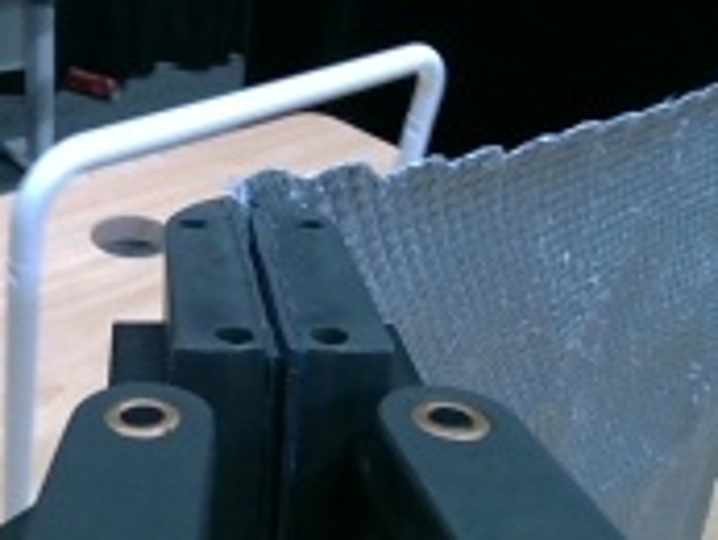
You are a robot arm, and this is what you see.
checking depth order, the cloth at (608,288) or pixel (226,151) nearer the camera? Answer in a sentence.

Between the cloth at (608,288) and pixel (226,151), the one closer to the camera is the cloth at (608,288).

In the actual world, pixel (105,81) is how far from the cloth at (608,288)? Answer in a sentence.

A string stretched from pixel (105,81) to the cloth at (608,288) would measure 2271 millimeters.

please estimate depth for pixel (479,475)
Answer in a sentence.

Pixel (479,475) appears at a camera distance of 68 millimeters.

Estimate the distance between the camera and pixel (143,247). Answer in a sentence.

The image puts pixel (143,247) at a depth of 517 millimeters.

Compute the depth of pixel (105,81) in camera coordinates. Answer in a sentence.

The range from the camera to pixel (105,81) is 2294 millimeters.

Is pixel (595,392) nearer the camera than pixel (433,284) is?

no

